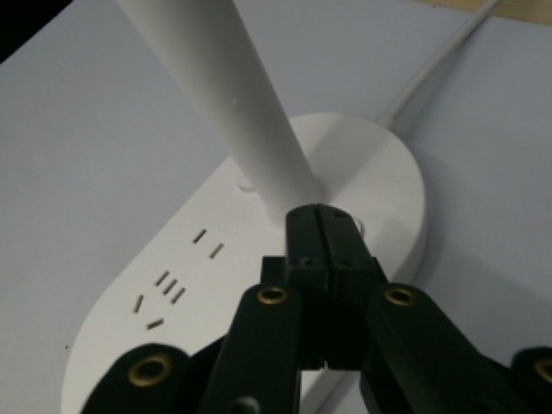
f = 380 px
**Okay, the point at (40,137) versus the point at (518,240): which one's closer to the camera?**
The point at (518,240).

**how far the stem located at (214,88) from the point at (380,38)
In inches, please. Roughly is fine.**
Approximately 7 inches.

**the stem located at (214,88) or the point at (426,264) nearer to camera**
The stem located at (214,88).

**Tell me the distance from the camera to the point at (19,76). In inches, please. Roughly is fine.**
Approximately 15 inches.

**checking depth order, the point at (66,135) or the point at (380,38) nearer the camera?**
The point at (380,38).

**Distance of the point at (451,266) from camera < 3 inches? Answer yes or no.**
No.

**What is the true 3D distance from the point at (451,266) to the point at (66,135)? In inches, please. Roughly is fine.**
Approximately 12 inches.

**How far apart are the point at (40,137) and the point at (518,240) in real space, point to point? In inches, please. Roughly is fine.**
Approximately 14 inches.

